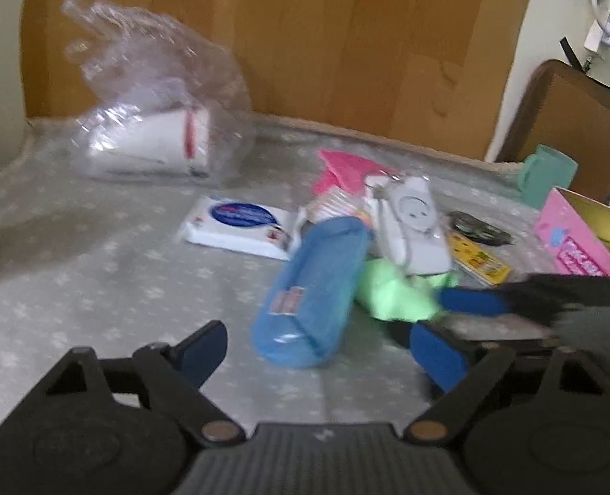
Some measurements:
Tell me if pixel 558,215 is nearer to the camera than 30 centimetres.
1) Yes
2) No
2) No
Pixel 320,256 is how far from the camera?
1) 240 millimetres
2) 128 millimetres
1) 240 millimetres
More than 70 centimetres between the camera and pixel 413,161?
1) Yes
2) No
2) No
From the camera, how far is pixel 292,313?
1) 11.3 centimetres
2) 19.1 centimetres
2) 19.1 centimetres
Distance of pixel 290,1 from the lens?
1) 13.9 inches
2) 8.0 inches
1) 13.9 inches
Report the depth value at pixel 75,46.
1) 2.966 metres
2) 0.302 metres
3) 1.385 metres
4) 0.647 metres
2) 0.302 metres
